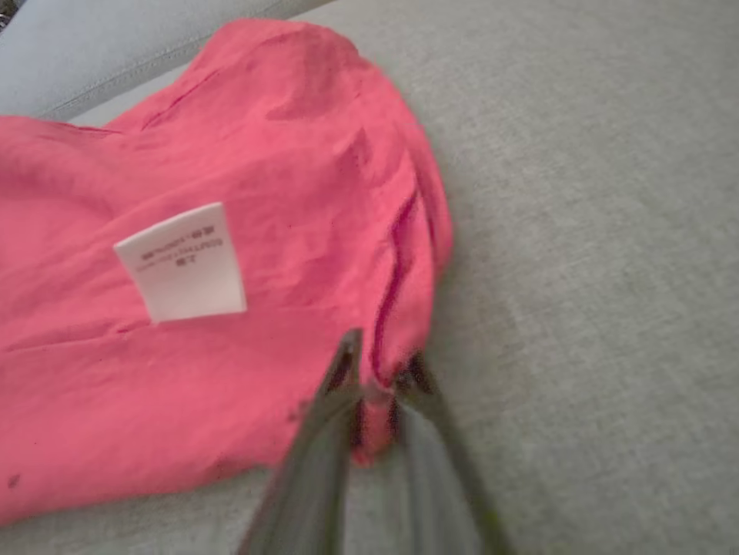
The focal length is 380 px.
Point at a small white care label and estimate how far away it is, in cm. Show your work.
Location: (184, 261)
Edge pixels: (134, 281), (235, 255)
Apparent size = √((235 − 134)² + (281 − 255)²) = 104 px
Actual size ≈ 2.7 cm
Distance = focal length × actual size / apparent size = 380 × 2.7 / 104 = 9.9 cm
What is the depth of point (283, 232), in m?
0.116
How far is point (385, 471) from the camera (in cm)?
9.2
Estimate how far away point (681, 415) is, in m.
0.085
